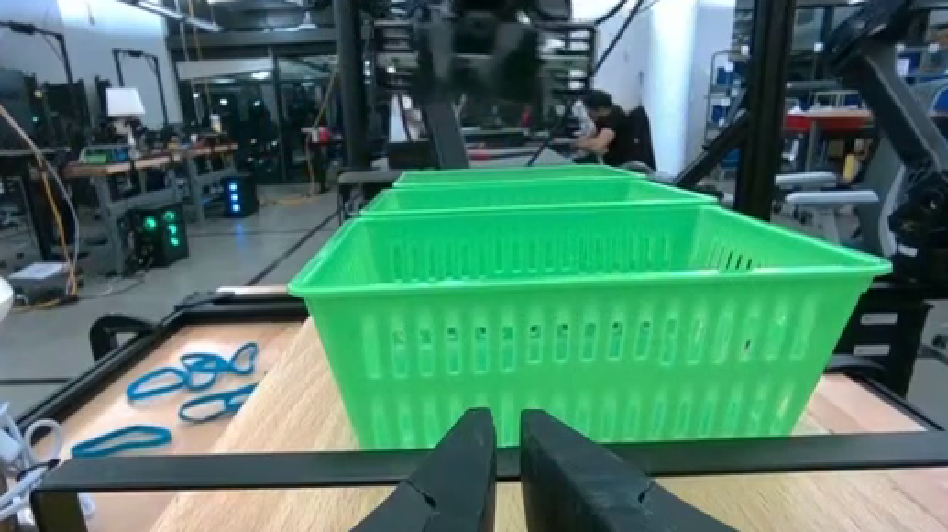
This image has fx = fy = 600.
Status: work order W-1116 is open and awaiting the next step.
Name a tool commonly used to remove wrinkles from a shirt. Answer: A clothes iron
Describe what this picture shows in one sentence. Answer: A robot gripper points toward a row of bright green plastic baskets on a wooden surface, with blue bands lying to the left and a workshop-like room behind.
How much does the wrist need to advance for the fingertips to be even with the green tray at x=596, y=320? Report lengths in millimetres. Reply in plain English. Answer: The gripper's remaining advance to be level with the green tray at x=596, y=320 is 115 mm.
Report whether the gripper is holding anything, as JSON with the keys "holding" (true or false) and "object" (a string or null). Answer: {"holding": false, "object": null}
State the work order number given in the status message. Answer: W-1116
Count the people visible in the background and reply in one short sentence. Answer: There is one person visible in the background.
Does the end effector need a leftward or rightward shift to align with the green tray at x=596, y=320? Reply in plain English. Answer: In this image, the green tray at x=596, y=320 sits on the gripper's right.
